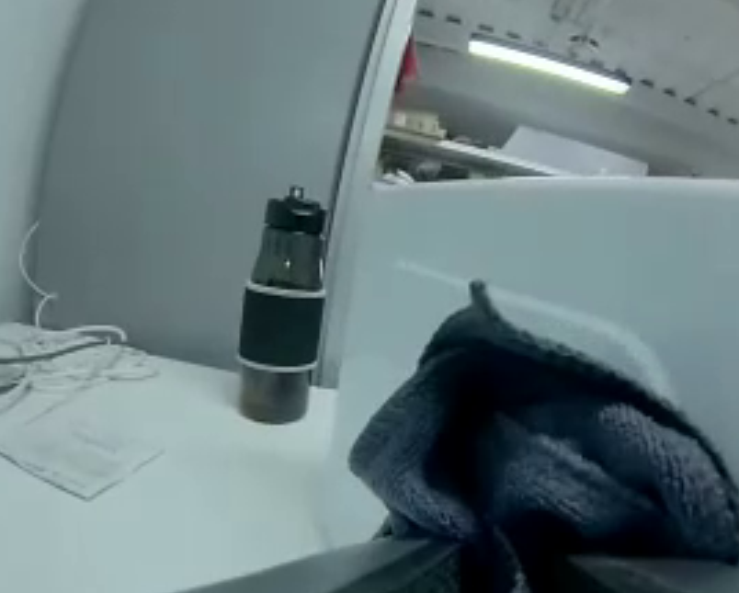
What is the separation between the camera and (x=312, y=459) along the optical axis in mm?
419

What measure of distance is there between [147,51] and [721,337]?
2.751 feet

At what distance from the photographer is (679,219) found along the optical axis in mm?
96

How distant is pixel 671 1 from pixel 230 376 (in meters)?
3.062

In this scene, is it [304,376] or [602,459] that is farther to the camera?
[304,376]

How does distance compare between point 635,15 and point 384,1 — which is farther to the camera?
point 635,15

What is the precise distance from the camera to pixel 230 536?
0.945 ft

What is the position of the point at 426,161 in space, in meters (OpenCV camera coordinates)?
(0.488, -1.270, 3.834)

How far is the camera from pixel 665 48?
232.9 centimetres

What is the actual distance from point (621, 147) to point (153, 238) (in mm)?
3953

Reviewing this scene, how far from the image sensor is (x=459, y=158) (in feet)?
10.971

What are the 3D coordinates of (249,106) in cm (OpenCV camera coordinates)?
(-20.0, -30.1, 66.5)

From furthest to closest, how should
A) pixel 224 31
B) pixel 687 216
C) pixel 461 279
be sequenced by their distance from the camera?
1. pixel 224 31
2. pixel 461 279
3. pixel 687 216

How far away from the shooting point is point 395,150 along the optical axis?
3.488m

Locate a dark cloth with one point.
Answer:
(563, 445)

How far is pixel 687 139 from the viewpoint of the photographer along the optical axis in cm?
313.4

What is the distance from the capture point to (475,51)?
8.688 feet

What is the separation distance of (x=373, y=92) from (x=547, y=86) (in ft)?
11.386
